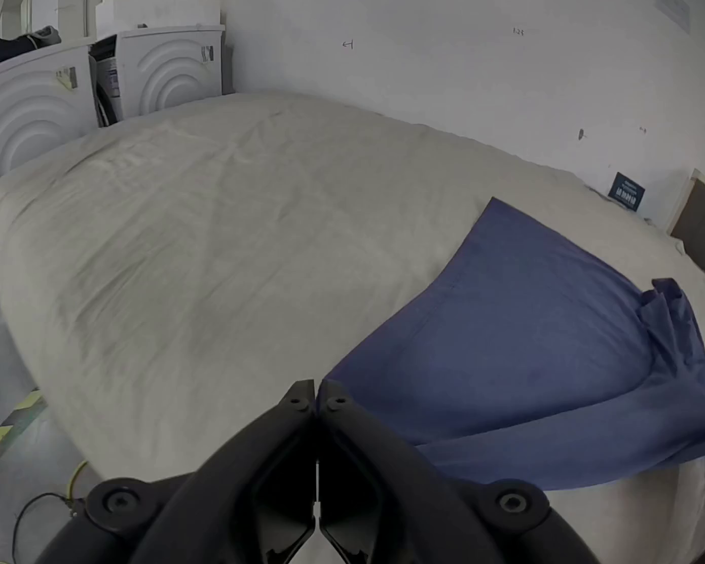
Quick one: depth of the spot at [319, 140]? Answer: approx. 0.568 m
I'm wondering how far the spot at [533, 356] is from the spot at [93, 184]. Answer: approx. 0.685 m
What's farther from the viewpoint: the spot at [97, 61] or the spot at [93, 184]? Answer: the spot at [97, 61]
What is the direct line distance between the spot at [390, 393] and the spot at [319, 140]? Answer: approx. 0.541 m
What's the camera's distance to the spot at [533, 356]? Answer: approx. 0.246 m
